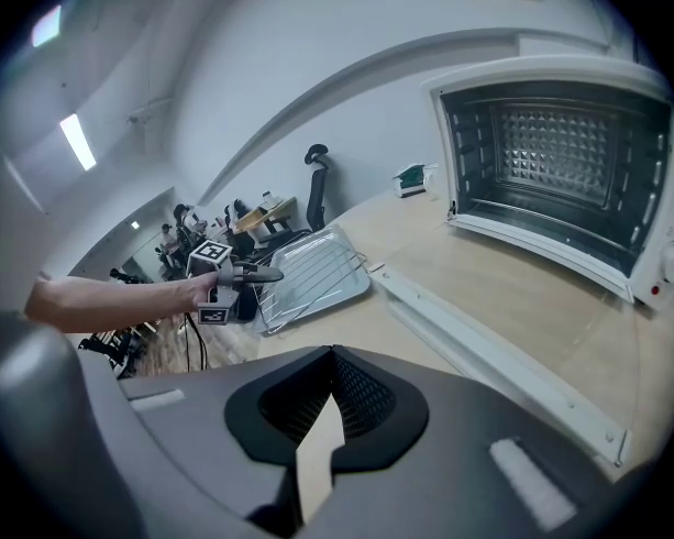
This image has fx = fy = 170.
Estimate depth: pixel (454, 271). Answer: Approximately 22.4 cm.
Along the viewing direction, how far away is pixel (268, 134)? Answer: Somewhere near 128.5 cm.
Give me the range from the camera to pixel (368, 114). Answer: I'd estimate 88.5 cm.
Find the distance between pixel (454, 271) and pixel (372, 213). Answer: roughly 33.4 cm
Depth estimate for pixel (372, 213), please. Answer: The depth is 49.9 cm.
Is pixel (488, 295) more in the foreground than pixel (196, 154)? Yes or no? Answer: yes
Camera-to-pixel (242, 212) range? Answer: Roughly 227.9 cm.
